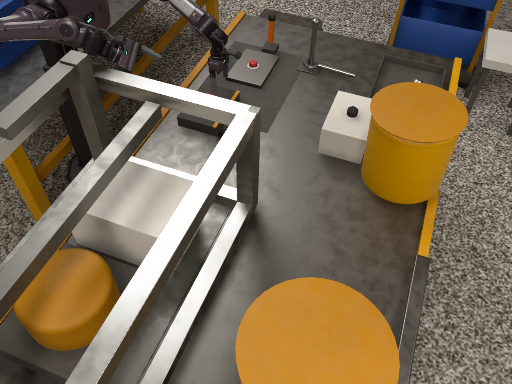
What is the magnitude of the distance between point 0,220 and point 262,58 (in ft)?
5.818

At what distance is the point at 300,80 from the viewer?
88.02 inches

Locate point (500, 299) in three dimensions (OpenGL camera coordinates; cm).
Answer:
(128.0, -56.3, -246.1)

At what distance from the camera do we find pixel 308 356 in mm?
1021

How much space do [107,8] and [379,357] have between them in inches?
69.76

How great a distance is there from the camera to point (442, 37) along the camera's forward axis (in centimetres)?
346.8

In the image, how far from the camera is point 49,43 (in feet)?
6.749

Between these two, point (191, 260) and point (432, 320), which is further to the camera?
point (432, 320)

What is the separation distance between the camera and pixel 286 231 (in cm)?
166.1

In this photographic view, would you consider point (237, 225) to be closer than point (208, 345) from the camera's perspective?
No

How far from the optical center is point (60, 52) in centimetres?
210.1

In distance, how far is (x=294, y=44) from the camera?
2.435m

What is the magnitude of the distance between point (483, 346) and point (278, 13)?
8.322 feet

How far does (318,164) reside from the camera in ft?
6.160

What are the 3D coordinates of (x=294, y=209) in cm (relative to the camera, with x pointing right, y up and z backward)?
(14.1, -6.4, -172.6)

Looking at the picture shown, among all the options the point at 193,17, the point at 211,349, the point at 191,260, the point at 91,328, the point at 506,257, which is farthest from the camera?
the point at 506,257

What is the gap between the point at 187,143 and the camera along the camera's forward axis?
1941mm

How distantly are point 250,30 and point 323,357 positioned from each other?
6.362 ft

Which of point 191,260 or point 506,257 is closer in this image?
point 191,260

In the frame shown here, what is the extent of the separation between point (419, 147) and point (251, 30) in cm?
135.3

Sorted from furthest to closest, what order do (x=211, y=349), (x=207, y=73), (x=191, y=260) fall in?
(x=207, y=73) > (x=191, y=260) > (x=211, y=349)

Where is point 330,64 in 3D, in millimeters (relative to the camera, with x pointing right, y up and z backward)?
(369, 631, -2326)

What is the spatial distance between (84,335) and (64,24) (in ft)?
2.994
